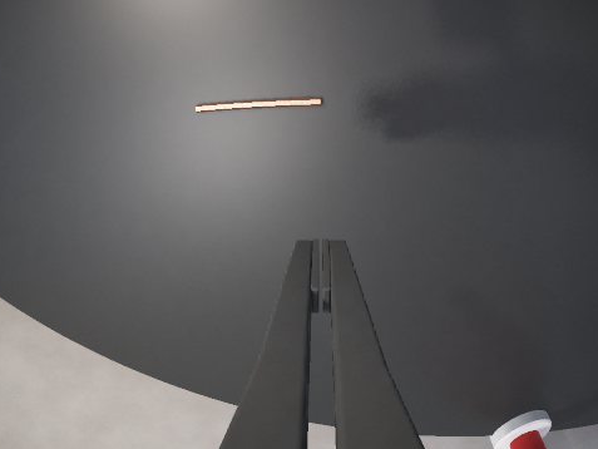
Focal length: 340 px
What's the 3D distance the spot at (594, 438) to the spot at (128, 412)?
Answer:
roughly 1089 millimetres
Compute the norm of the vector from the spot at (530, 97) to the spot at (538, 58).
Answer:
roughly 29 millimetres
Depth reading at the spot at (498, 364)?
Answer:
roughly 292 millimetres
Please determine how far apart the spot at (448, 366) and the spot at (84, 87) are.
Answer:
roughly 406 millimetres
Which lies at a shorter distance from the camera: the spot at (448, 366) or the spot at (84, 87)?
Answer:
the spot at (84, 87)
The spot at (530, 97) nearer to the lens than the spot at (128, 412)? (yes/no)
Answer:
yes
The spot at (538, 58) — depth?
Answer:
roughly 173 millimetres
